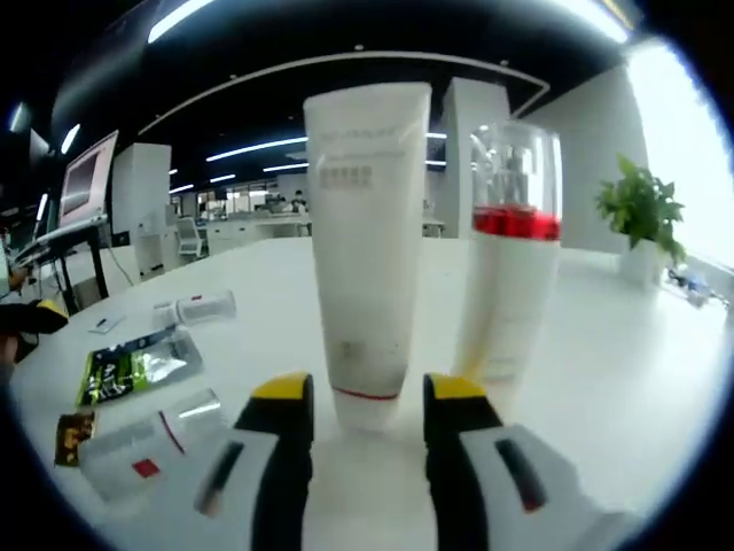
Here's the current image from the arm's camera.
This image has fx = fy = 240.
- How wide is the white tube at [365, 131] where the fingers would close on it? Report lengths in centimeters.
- 4.5 centimeters
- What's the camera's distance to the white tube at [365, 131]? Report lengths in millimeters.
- 88 millimeters
